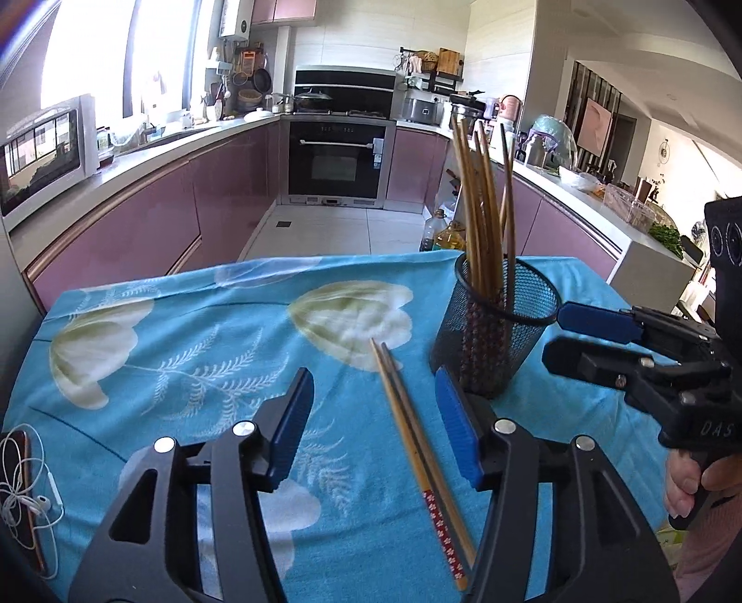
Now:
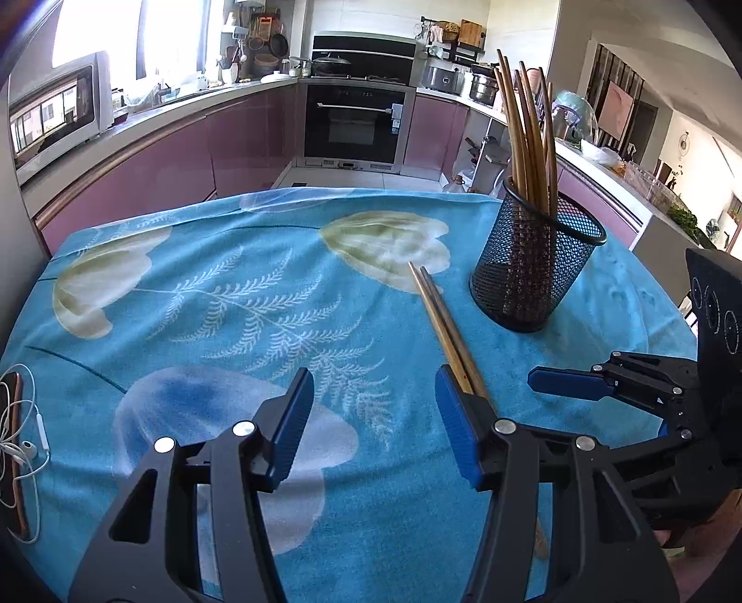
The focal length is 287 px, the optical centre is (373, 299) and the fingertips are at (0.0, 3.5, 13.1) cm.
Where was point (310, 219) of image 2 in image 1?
[280, 294]
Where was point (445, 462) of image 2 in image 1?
[396, 526]
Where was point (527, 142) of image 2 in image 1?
[483, 215]
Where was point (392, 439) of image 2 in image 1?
[349, 507]
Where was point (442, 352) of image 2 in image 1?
[397, 429]
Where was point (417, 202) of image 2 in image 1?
[383, 267]
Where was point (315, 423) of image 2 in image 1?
[285, 495]
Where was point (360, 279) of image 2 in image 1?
[323, 359]
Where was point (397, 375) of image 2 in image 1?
[356, 451]
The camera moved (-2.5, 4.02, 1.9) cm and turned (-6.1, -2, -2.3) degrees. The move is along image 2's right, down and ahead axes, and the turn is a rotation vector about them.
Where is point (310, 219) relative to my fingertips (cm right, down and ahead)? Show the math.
Match in image 1: (280, 294)
Lens distortion: too large to triangulate
Estimated depth ≈ 27.5 cm
Right of the camera ≈ -6.4 cm
Down from the camera ≈ -8.1 cm
From the fingertips = (right, down, depth) - fingertips = (-6.4, -8.1, 27.5) - (0.0, 3.5, 13.1) = (-6.4, -11.6, 14.4) cm
Between the fingers? no
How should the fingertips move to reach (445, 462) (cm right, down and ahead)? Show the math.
Match in image 1: (396, 526)
Lens distortion: too large to triangulate
Estimated depth ≈ 13.5 cm
Right of the camera ≈ 3.9 cm
Down from the camera ≈ 8.9 cm
From the fingertips = (right, down, depth) - fingertips = (3.9, 8.9, 13.5) - (0.0, 3.5, 13.1) = (3.9, 5.4, 0.4) cm
Between the fingers? no
